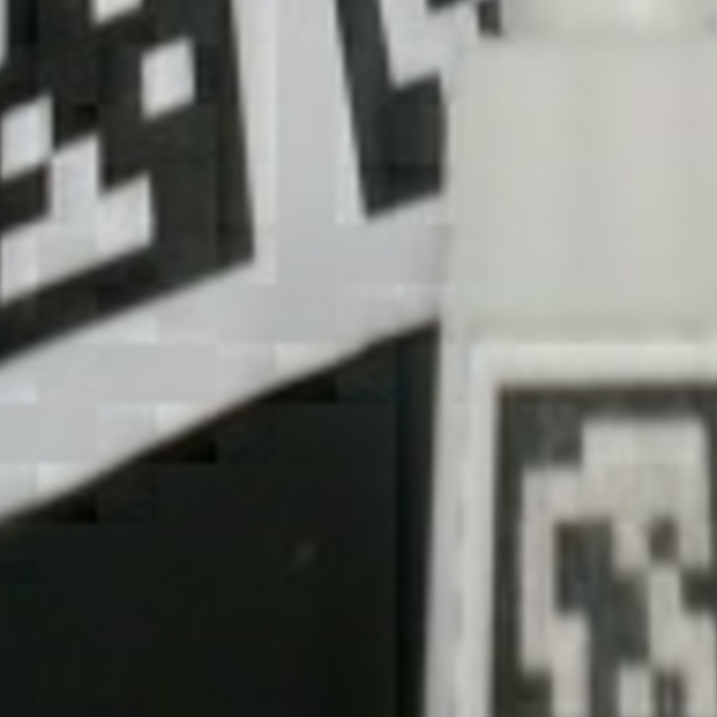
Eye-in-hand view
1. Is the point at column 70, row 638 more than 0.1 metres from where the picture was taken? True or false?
True
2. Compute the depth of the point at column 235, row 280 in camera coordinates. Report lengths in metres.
The point at column 235, row 280 sits about 0.144 metres away.
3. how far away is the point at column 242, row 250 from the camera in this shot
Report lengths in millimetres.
Somewhere near 146 millimetres.
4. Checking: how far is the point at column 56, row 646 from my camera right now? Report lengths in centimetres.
The depth is 13.1 centimetres.
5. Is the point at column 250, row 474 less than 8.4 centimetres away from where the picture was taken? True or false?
False
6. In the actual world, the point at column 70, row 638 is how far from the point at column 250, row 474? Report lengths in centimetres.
That's roughly 2.1 centimetres.
